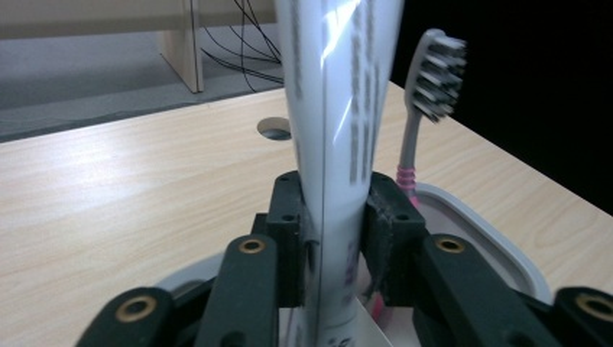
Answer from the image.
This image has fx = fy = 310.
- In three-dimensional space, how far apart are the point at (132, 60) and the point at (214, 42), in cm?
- Approximately 48.8 cm.
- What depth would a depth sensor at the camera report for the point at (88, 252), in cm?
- Approximately 22.4 cm.
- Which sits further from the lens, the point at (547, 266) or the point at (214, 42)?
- The point at (214, 42).
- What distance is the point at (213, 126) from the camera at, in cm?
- Approximately 36.0 cm.
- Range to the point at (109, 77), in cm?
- Approximately 160.8 cm.
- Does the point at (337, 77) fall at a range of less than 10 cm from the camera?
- Yes.
